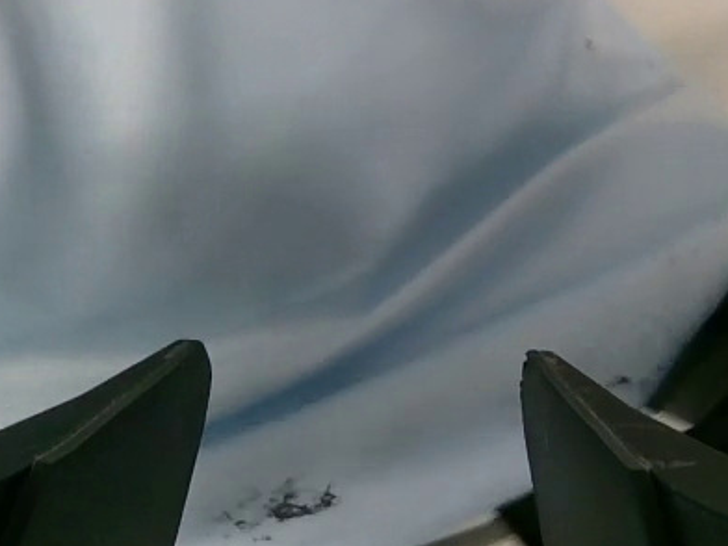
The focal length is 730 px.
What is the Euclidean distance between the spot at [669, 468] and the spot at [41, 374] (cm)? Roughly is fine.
Around 33 centimetres.
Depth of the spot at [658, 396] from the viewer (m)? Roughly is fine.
Around 0.23 metres.
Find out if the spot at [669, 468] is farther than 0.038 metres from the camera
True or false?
True.
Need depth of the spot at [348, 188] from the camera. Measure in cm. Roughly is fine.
Around 34 centimetres.
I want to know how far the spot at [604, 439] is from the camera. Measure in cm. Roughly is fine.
Around 9 centimetres.
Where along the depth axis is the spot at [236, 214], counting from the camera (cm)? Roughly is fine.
Around 34 centimetres.
